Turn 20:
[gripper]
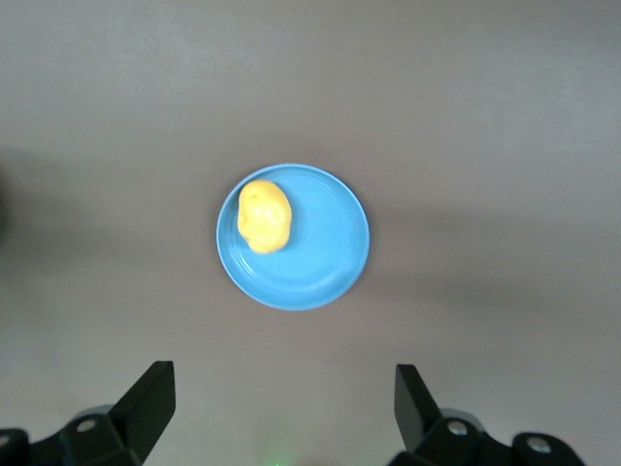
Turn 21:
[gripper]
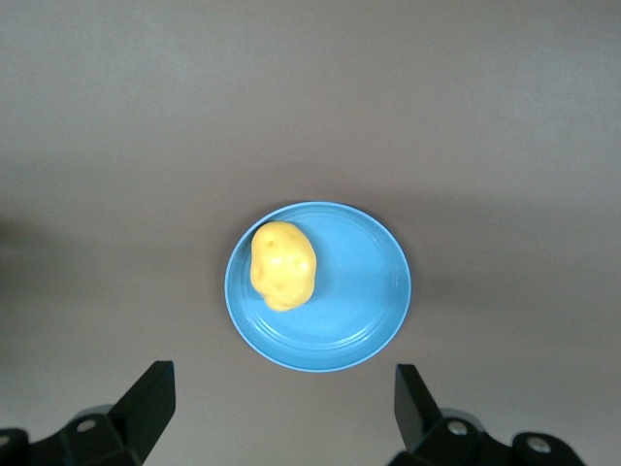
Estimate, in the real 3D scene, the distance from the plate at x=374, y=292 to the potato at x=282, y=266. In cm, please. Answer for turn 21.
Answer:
11.8
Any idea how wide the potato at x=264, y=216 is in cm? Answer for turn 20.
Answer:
6.5
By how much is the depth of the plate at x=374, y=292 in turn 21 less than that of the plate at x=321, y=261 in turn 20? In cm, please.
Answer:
9.7
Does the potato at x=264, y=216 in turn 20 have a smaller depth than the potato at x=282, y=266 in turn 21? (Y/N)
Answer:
N
